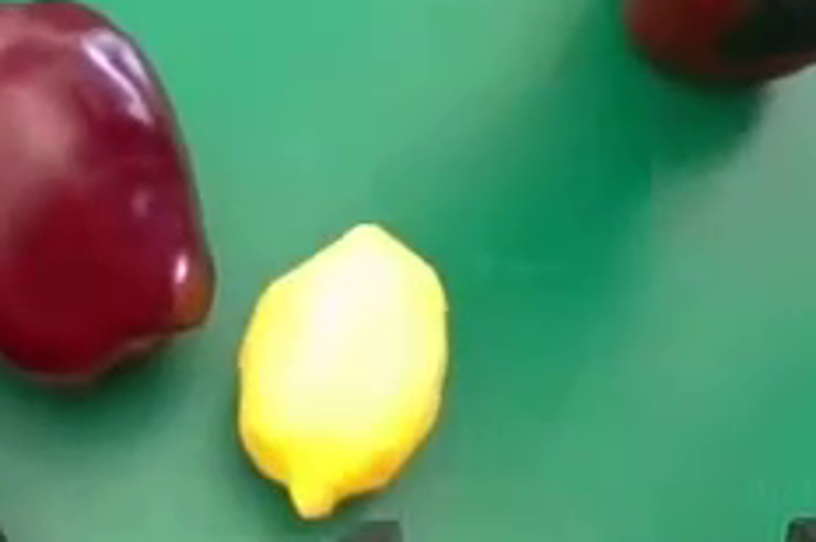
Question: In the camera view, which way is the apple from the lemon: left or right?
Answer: left

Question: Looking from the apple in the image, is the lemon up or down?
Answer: down

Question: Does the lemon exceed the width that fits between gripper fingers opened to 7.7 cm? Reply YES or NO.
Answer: NO.

